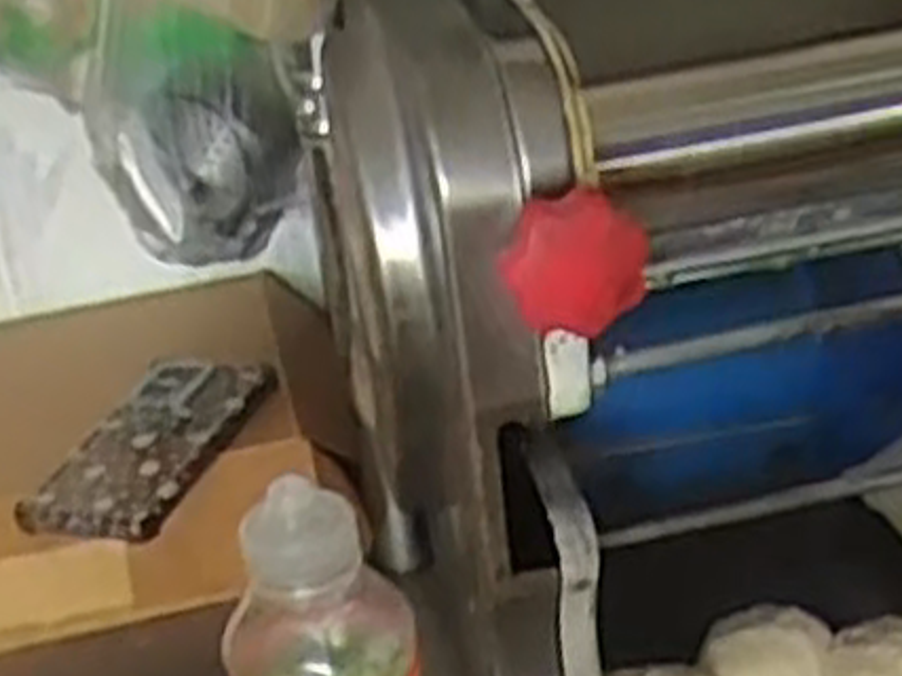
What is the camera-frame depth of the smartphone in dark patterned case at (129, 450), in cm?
83.0
